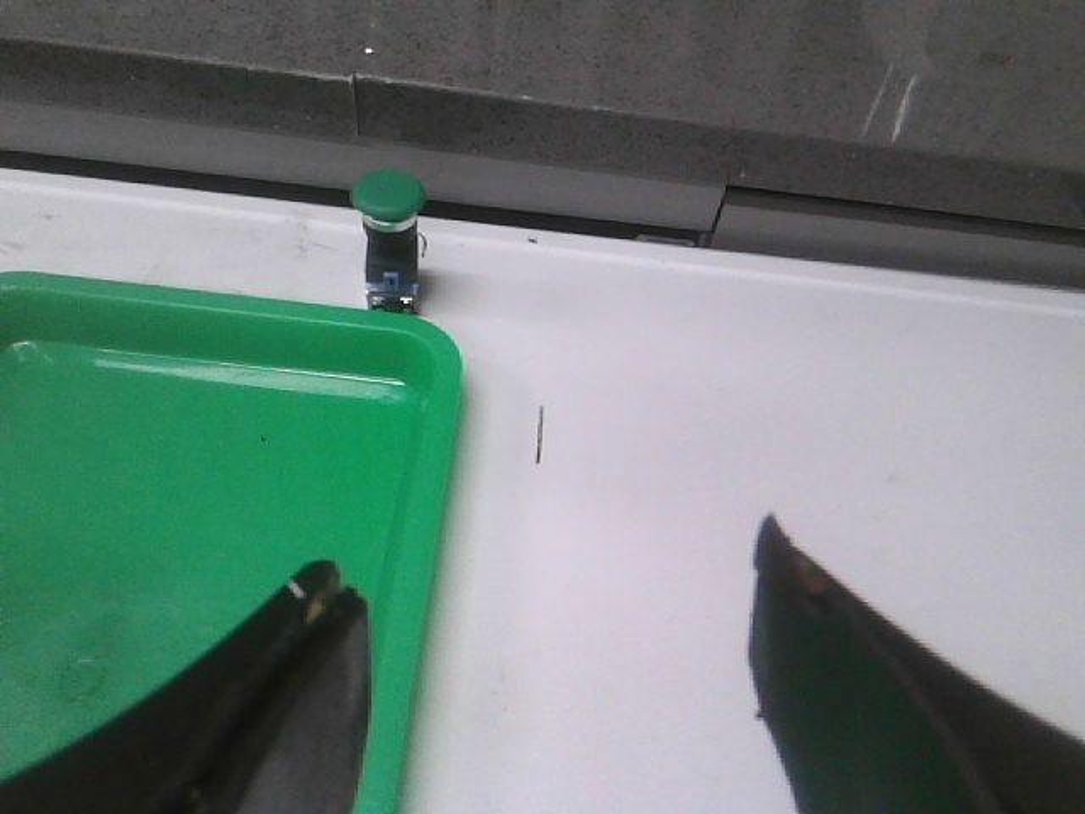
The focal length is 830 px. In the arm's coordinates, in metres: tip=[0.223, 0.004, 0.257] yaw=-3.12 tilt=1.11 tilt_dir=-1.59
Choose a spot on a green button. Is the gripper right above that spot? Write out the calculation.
Green button: at (390, 195)
Going straight down, the gripper lands: below the image
Error right in the image ≈ -0.070 m
Error up in the image ≈ 0.316 m
Image right, in the arm's axes = (cos(yaw), sin(yaw)) = (cos(-3.12), sin(-3.12)) = (-1.000, -0.022)
Image up, in the arm's axes = (-sin(yaw), cos(yaw)) = (0.022, -1.000)
Move = error right * image right + error up * image up = -0.070 * (-1.000, -0.022) + 0.316 * (0.022, -1.000) = (0.077, -0.314) m
Target = tip + move = (0.223, 0.004) + (0.077, -0.314) = (0.300, -0.310) m
Length of the move = sqrt(0.077^2 + (-0.314)^2) = 0.323 m
Lined up (within 0.02 m)? 0.323 >= 0.02, so no
